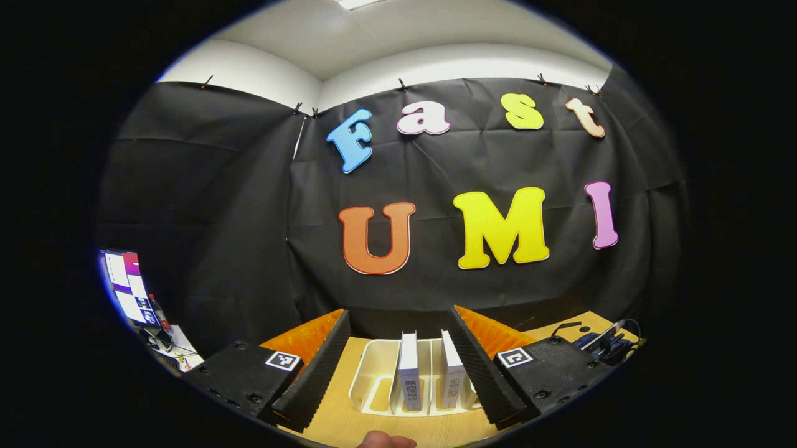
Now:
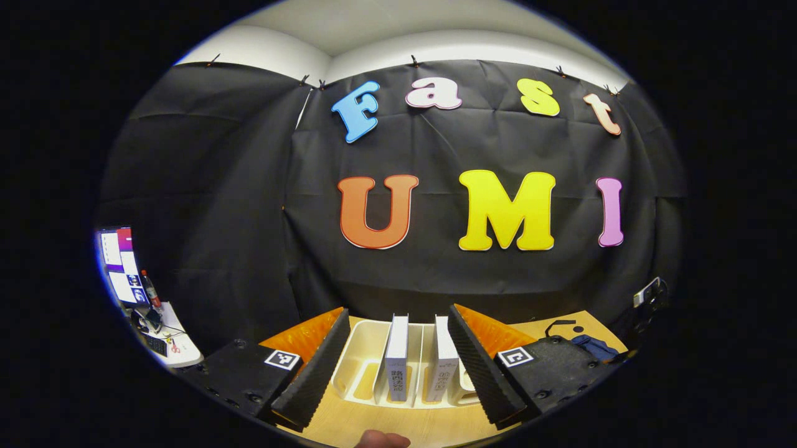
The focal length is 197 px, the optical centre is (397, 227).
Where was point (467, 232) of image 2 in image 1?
[465, 252]
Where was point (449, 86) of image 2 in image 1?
[437, 110]
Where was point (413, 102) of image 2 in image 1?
[404, 130]
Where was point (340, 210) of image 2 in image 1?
[342, 239]
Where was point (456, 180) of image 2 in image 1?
[450, 203]
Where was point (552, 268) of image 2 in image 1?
[550, 275]
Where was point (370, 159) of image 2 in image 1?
[367, 188]
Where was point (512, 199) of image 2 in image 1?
[504, 216]
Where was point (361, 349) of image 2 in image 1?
[374, 367]
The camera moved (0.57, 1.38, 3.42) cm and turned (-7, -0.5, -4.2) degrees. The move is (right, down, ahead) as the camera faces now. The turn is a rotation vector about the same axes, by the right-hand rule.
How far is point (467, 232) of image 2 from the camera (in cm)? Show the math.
Same point in image 1: (465, 252)
Lens distortion: small
With the camera's turn undone = (465, 252) rotated by (7, 0.5, 4.2) degrees = (465, 233)
Shift in x = 465 - 467 = -2 px, too small to triangulate
Depth by eye ~ 57.8 cm
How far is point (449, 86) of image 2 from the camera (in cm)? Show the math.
Same point in image 1: (437, 110)
Lens distortion: too large to triangulate
Depth by eye ~ 53.8 cm
